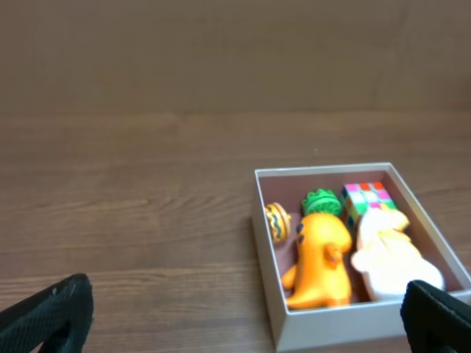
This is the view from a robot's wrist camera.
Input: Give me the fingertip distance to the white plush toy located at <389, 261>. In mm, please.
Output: 293 millimetres
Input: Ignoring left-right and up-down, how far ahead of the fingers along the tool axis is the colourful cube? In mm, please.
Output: 310 millimetres
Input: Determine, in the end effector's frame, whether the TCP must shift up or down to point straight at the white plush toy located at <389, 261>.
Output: down
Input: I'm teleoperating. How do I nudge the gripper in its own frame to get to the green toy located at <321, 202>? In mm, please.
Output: 98 millimetres right, 148 millimetres down and 302 millimetres forward
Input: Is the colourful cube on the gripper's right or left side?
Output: right
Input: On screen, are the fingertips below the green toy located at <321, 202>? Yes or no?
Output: yes
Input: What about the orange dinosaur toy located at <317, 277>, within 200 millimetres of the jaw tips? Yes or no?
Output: no
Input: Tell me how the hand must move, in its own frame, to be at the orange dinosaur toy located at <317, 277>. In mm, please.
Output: 73 millimetres right, 171 millimetres down and 185 millimetres forward
